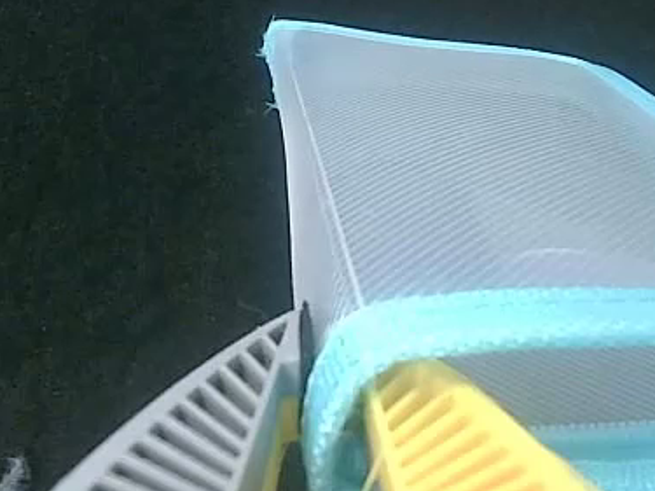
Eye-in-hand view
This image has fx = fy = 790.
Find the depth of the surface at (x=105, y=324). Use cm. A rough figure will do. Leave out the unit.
30
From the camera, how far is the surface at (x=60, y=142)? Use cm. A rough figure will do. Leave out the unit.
34
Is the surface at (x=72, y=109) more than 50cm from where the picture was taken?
nope
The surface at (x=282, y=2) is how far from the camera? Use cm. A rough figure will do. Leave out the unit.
38
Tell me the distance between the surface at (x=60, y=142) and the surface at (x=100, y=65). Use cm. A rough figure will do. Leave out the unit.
4
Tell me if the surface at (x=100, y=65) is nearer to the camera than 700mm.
yep
